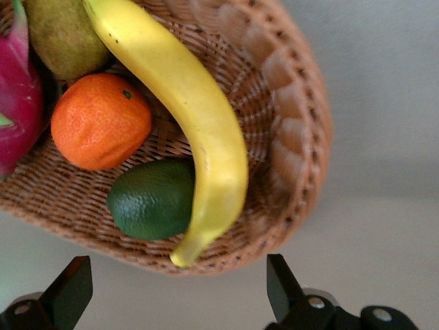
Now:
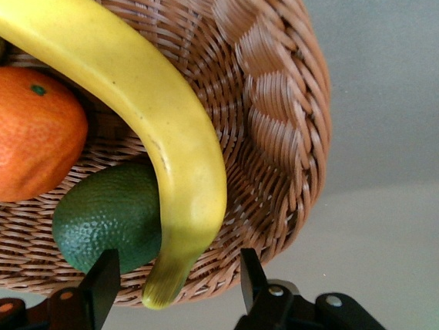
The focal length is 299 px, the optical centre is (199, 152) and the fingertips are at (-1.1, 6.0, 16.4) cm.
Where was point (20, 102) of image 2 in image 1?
[117, 101]
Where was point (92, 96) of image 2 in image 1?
[160, 106]
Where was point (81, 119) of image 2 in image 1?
[149, 121]
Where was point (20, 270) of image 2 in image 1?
[71, 223]
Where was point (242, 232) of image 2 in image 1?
[248, 229]
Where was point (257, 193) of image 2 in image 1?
[266, 202]
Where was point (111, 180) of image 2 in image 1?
[162, 169]
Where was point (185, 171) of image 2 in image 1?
[220, 173]
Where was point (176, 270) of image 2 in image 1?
[197, 245]
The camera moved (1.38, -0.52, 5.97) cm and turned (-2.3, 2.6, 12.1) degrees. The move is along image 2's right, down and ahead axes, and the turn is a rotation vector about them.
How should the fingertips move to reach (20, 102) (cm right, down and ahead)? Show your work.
In image 1: (117, 101)
Lens distortion: small
Corrected for the turn = (117, 101) rotated by (2.3, -2.6, -12.1) degrees = (91, 108)
Shift in x = 91 - 20 = 71 px
Pixels from centre = 91 - 199 = -108 px
Depth = (focal length × move right - pixels from centre × move ahead) / shift = (299 × 1.38 - (-108) × 5.97) / 71 = (412.62 - (-644.76)) / 71 = 1057.38 / 71 = 14.9 cm
Right of the camera = (x - centre x) × depth / focal length = (20 - 199) × 14.9 / 299 = -8.9 cm
Down from the camera = (y - centre y) × depth / focal length = (102 - 152) × 14.9 / 299 = -2.5 cm
From the fingertips = (right, down, depth) - fingertips = (-8.9, -2.5, 14.9) - (-1.1, 6.0, 16.4) = (-7.8, -8.5, -1.5) cm
Between the fingers? no
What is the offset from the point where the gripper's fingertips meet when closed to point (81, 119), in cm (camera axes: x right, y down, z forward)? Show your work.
In image 1: (149, 121)
Lens distortion: small
Corrected for the turn = (149, 121) rotated by (2.3, -2.6, -12.1) degrees = (128, 121)
Shift in x = 128 - 81 = 47 px
Pixels from centre = 128 - 199 = -71 px
Depth = (focal length × move right - pixels from centre × move ahead) / shift = (299 × 1.38 - (-71) × 5.97) / 47 = (412.62 - (-423.87)) / 47 = 836.49 / 47 = 17.8 cm
Right of the camera = (x - centre x) × depth / focal length = (81 - 199) × 17.8 / 299 = -7.0 cm
Down from the camera = (y - centre y) × depth / focal length = (119 - 152) × 17.8 / 299 = -2.0 cm
From the fingertips = (right, down, depth) - fingertips = (-7.0, -2.0, 17.8) - (-1.1, 6.0, 16.4) = (-5.9, -8.0, 1.4) cm
Between the fingers? no
